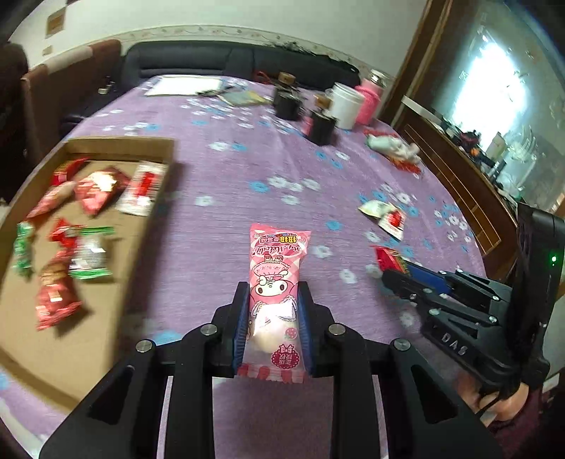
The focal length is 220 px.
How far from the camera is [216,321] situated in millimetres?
85

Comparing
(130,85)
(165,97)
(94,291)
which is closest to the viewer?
(94,291)

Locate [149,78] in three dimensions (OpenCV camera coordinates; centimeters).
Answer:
(-82.5, -104.0, 102.3)

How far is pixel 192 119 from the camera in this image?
350 mm

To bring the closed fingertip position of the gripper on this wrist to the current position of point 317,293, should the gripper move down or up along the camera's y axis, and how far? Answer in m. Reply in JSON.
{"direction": "down", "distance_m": 0.023}

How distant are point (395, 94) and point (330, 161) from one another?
1.544m

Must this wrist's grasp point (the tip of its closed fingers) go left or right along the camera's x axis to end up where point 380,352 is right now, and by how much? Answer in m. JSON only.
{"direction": "right", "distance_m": 0.041}

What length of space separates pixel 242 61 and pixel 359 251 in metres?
1.434

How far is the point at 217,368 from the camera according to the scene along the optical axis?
6.3 centimetres

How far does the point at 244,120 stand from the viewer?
0.383m

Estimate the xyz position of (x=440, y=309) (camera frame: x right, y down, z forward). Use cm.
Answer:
(11.5, 5.3, 10.9)

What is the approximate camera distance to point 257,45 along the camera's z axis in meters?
1.097

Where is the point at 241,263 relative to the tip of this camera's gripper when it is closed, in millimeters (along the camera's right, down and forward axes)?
(-28, -6, 67)

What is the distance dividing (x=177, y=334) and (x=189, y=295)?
0.116 ft

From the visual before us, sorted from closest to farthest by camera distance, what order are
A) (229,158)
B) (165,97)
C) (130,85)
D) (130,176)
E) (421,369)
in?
(421,369), (130,176), (229,158), (165,97), (130,85)

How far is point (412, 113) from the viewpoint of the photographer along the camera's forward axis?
105.4 centimetres

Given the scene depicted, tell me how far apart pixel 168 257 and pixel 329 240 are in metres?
0.171

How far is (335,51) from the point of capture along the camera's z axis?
120.4 cm

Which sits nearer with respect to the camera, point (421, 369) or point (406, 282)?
point (421, 369)

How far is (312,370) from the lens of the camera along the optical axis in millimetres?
64

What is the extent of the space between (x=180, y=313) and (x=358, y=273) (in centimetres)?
18.2

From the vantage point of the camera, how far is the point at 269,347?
0.094 metres

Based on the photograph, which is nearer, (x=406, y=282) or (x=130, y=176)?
(x=406, y=282)

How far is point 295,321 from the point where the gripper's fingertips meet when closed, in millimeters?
33

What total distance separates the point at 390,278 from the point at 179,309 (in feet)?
0.586

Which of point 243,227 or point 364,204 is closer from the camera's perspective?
point 243,227

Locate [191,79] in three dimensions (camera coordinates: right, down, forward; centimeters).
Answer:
(-23.9, -45.3, 50.1)
